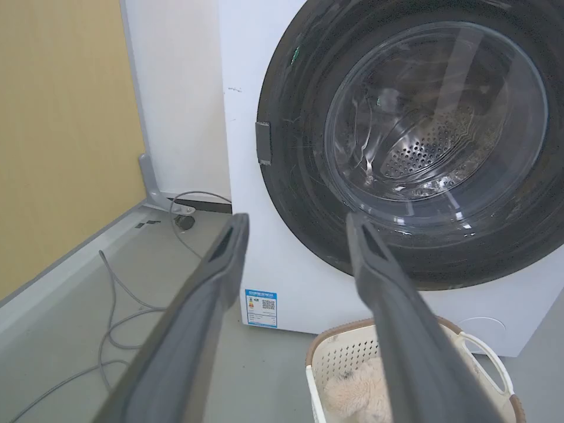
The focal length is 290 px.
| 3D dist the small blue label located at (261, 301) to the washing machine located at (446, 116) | 48.9cm |
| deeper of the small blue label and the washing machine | the small blue label |
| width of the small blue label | 6.7cm |
